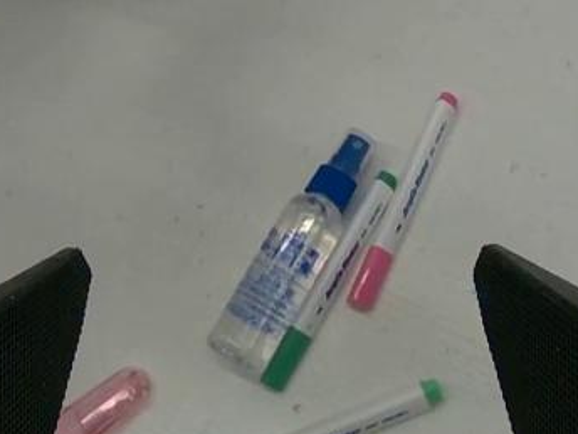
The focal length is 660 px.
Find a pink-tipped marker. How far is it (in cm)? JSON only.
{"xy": [380, 256], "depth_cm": 32.3}
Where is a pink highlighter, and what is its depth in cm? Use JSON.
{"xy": [96, 412], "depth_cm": 33.0}
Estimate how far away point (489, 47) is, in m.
0.363
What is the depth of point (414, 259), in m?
0.327
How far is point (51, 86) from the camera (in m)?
0.445
